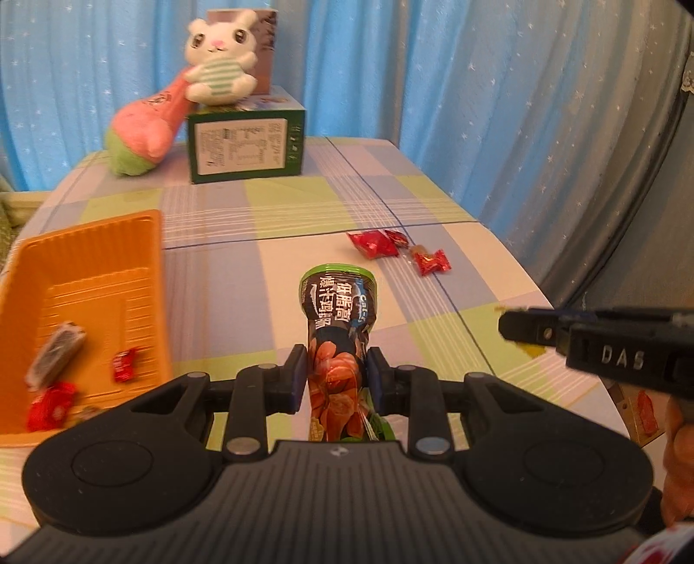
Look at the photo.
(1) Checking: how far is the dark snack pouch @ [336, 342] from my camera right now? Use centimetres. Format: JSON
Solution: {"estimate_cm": 14.9}
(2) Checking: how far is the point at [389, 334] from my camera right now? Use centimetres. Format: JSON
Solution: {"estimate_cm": 34.2}
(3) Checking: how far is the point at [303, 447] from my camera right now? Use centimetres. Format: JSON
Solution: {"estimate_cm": 6.0}
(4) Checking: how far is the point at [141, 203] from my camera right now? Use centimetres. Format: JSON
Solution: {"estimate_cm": 45.5}
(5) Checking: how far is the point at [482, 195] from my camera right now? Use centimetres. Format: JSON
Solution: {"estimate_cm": 101.4}
